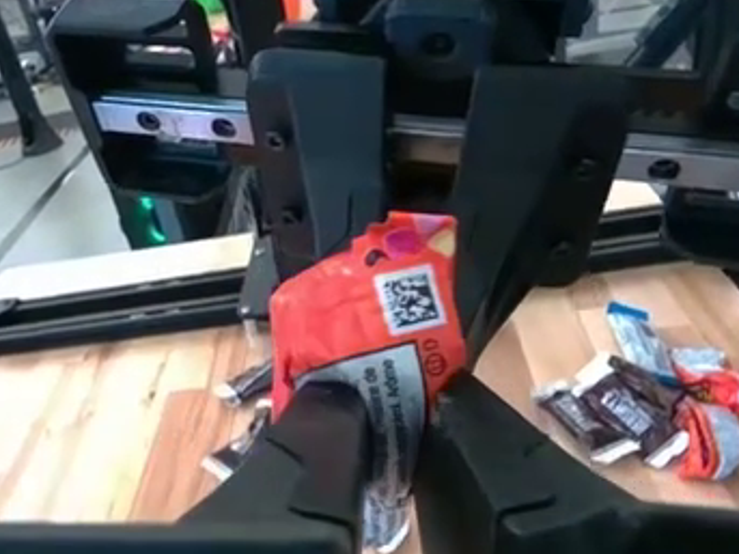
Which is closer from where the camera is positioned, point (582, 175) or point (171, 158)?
point (582, 175)

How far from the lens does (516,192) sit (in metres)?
0.132

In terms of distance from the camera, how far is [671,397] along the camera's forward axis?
1.570 ft

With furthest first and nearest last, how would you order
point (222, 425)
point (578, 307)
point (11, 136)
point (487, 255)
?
point (11, 136) > point (578, 307) > point (222, 425) > point (487, 255)

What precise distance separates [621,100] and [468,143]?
28mm

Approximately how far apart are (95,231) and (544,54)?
324.2 cm

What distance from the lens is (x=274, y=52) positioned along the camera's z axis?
0.139 meters

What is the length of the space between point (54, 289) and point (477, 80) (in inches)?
29.08

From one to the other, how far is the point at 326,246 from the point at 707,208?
100mm

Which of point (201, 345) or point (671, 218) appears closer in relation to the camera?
point (671, 218)

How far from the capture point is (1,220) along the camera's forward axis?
11.374ft

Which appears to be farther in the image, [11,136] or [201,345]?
[11,136]

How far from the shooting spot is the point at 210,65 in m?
0.172

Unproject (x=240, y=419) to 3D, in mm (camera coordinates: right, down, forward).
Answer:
(-104, 113, 552)

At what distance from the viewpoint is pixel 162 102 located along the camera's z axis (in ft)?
0.558

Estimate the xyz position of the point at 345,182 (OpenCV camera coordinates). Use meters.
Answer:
(-0.005, -0.019, 0.136)

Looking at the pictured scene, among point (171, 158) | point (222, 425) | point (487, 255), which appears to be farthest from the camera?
point (222, 425)

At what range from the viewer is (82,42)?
0.167m

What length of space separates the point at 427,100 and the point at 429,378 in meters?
0.081

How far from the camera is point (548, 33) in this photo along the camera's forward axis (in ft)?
0.501

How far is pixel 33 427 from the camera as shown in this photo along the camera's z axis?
0.580m

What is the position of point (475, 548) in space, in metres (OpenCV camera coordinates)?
(0.011, 0.029, 0.075)

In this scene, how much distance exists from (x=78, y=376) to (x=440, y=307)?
24.14 inches
